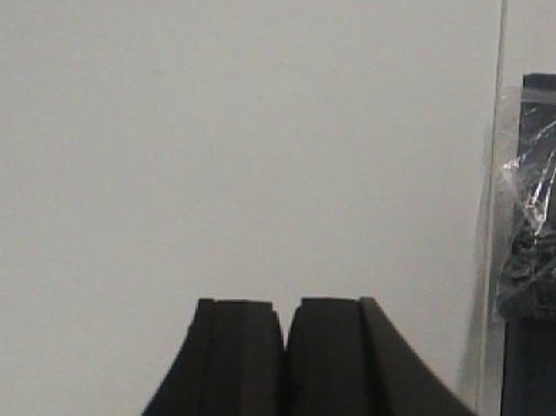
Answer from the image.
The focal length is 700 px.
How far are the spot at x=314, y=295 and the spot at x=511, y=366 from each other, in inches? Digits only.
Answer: 9.4
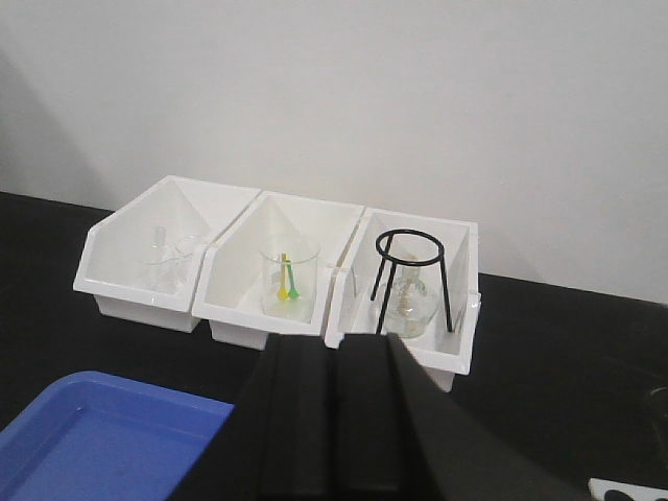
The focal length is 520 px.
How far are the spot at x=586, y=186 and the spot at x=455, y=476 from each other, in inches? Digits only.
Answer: 28.4
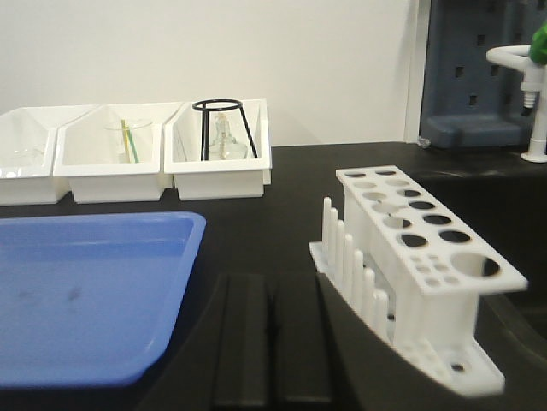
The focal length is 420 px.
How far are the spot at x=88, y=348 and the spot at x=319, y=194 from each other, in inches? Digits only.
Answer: 15.4
